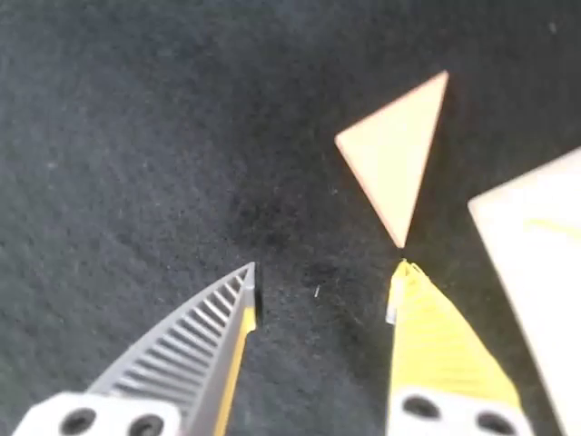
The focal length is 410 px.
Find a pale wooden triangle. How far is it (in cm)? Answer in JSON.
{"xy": [395, 150], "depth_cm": 13.3}
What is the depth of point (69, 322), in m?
0.174
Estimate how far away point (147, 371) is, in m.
0.086
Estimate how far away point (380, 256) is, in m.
0.144
